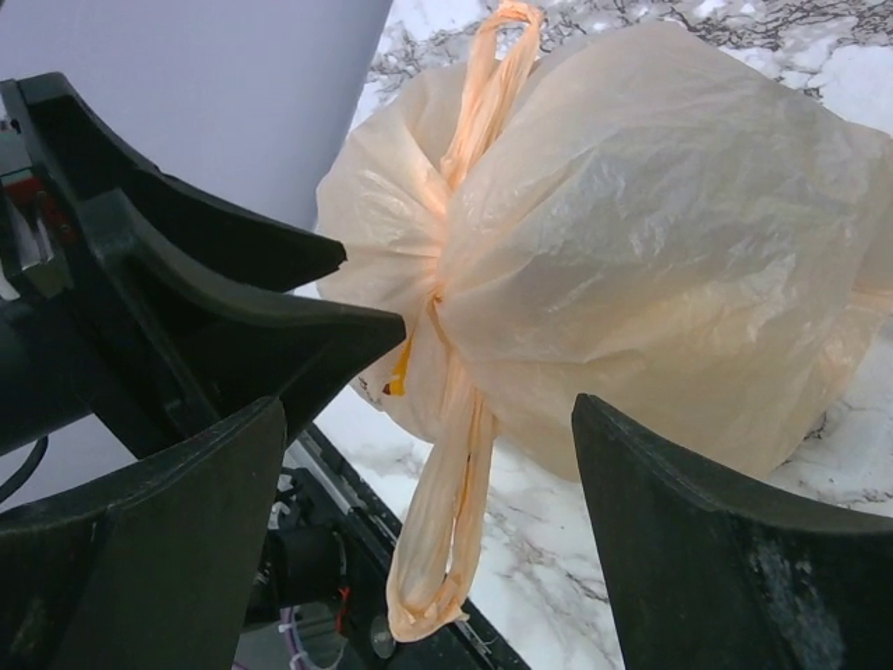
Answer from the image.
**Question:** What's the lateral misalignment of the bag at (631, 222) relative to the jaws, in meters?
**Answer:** 0.065 right

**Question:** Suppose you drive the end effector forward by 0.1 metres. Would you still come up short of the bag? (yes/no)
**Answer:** No.

